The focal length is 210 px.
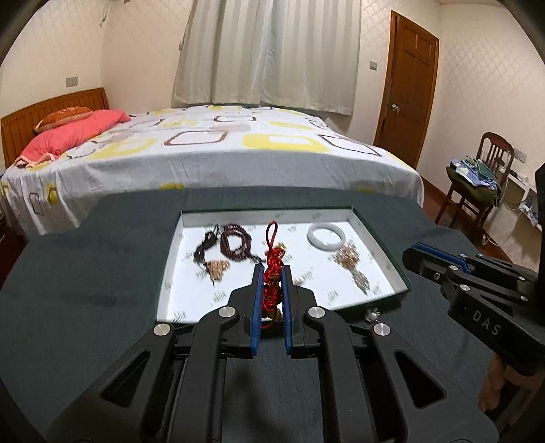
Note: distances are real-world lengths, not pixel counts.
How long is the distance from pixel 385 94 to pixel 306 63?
908mm

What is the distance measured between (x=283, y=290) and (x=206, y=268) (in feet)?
0.70

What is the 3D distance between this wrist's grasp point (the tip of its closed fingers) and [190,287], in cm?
17.2

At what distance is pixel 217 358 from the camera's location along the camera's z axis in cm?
5.1

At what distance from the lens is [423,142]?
202.9 centimetres

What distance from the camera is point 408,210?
0.52 meters

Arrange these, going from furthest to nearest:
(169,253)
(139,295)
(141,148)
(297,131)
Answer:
1. (297,131)
2. (141,148)
3. (169,253)
4. (139,295)

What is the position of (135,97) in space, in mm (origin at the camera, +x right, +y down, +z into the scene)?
(-1312, -1165, 1429)

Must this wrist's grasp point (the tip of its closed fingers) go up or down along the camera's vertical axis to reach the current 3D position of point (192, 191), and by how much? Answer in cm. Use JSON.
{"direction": "up", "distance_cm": 10.8}

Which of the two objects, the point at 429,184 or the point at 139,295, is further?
the point at 429,184

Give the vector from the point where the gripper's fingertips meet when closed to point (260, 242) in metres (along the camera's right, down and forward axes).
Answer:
(-0.020, 0.001, 0.209)

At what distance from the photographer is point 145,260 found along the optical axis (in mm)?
278

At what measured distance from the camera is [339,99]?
165.7 cm

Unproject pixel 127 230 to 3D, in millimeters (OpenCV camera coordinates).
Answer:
(-277, 19, 332)

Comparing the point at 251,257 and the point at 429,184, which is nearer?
the point at 251,257

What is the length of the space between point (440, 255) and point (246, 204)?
38.9cm

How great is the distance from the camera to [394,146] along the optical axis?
202.5 cm

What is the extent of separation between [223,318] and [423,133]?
9.439 ft

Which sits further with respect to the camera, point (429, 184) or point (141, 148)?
point (429, 184)

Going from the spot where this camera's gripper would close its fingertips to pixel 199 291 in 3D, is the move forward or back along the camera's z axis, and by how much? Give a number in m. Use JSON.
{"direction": "forward", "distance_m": 0.120}

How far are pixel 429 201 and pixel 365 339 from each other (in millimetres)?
2535

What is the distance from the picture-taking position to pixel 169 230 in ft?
1.14

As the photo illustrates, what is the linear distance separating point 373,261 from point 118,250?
43.0cm

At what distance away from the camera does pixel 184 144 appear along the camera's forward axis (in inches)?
22.74

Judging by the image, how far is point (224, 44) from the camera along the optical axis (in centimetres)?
124.9

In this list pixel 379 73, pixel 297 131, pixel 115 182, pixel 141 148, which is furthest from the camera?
pixel 379 73

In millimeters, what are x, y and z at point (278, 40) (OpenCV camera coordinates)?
(46, -1521, 1293)
